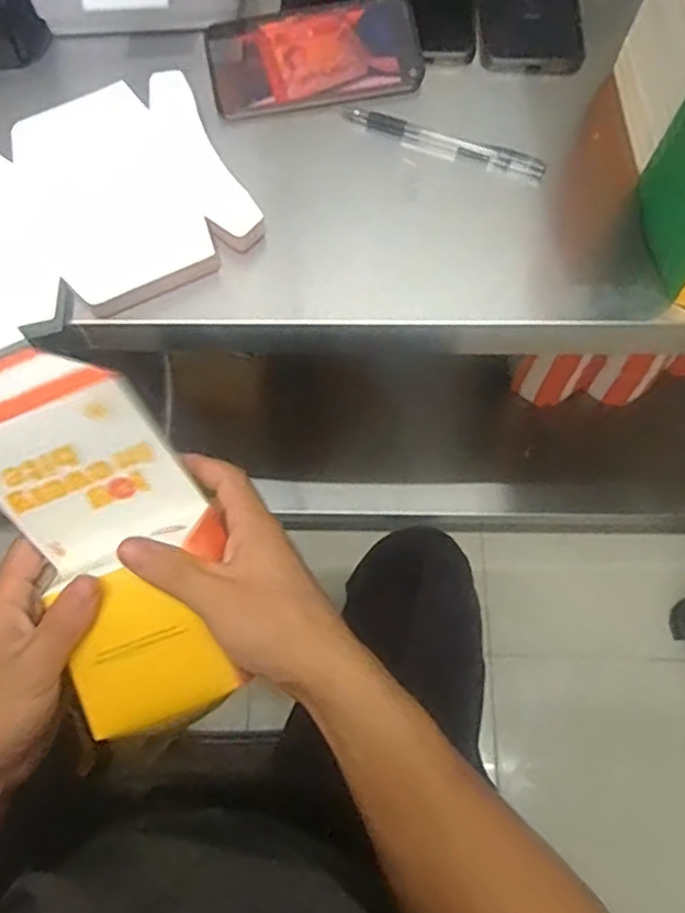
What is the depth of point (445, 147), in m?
0.541
